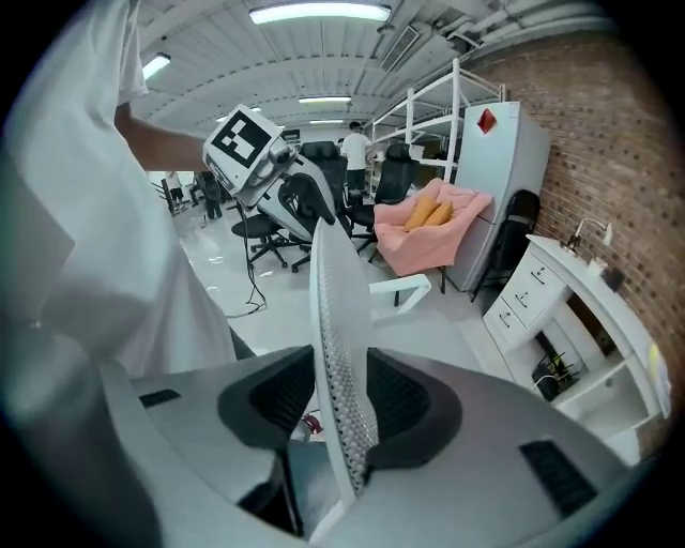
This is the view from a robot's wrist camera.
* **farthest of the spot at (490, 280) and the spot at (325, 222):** the spot at (490, 280)
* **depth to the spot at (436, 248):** 1.010 m
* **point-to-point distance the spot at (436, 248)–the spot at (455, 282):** 0.557 m
